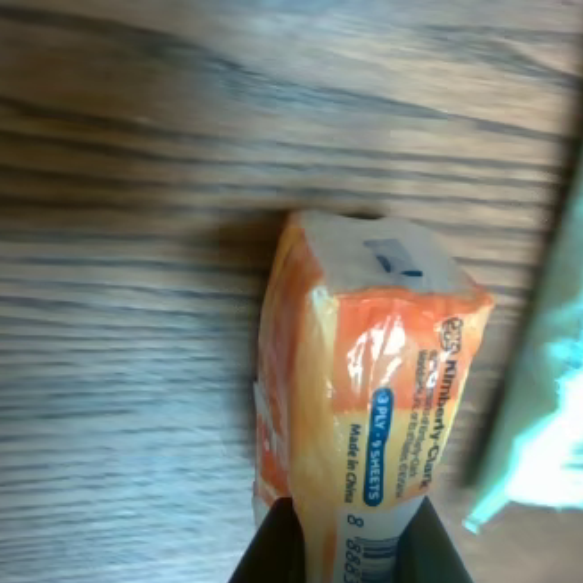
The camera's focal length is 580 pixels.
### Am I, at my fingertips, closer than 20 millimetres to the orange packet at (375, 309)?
no

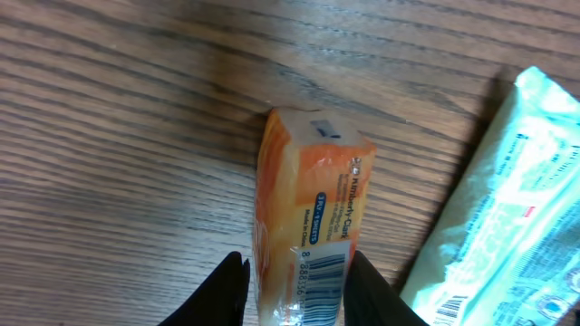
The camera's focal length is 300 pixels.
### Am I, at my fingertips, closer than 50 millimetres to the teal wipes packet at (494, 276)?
no

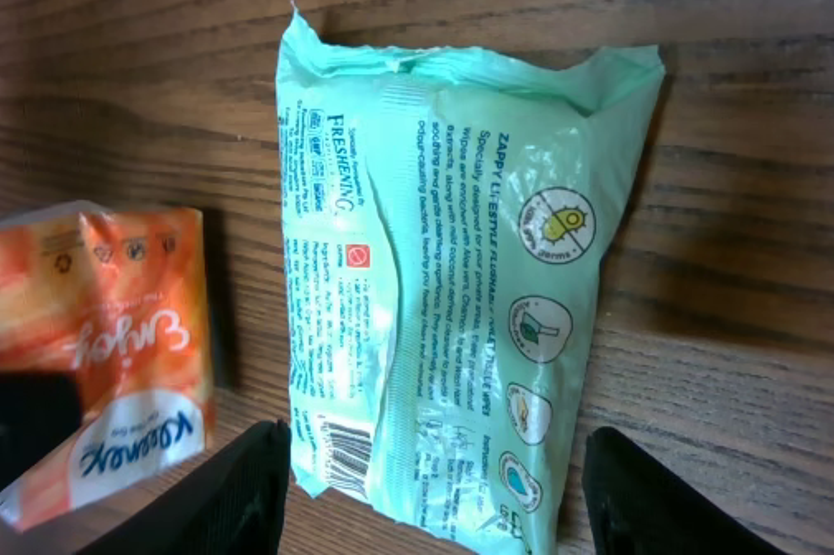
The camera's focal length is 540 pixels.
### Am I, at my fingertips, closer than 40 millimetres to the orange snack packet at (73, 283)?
no

